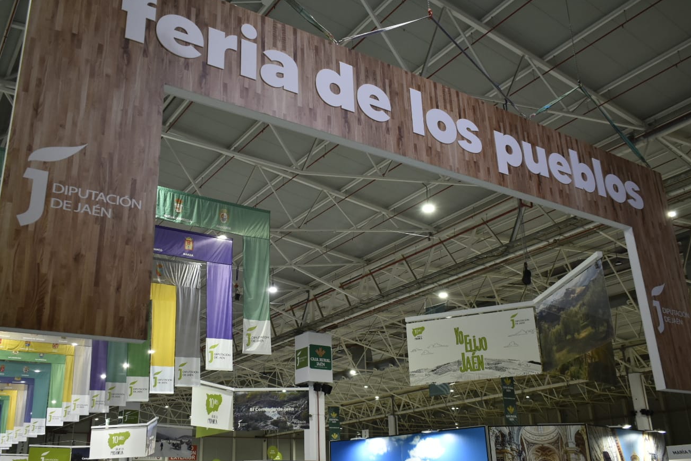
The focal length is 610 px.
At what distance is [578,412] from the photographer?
35138 mm

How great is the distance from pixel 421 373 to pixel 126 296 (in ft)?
26.8

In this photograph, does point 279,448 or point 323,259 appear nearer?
point 323,259

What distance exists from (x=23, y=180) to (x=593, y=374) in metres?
8.35

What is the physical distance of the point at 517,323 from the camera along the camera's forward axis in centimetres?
1031

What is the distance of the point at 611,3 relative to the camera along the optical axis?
827cm

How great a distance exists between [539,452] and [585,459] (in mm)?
680

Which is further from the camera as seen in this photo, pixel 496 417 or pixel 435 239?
pixel 496 417

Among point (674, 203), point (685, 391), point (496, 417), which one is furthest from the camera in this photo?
point (496, 417)

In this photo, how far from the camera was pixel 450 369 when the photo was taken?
10.6 meters

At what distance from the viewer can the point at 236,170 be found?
464 inches

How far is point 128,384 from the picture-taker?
38.0 feet

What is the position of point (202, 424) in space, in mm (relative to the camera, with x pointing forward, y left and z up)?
(13491, 3206, -4329)

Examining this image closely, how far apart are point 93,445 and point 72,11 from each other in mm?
16401

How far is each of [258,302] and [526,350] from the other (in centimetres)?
450

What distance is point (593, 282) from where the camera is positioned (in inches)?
337

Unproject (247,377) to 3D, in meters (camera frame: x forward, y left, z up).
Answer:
(28.32, 4.57, -6.87)

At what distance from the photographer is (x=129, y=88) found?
365 centimetres

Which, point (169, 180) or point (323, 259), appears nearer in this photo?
point (169, 180)

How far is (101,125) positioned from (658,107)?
9.47 m

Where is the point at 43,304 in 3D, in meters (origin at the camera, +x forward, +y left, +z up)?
(2.96, 1.48, -0.36)

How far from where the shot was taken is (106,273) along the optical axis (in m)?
3.21

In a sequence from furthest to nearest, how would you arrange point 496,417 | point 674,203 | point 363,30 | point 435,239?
point 496,417 > point 435,239 > point 674,203 > point 363,30
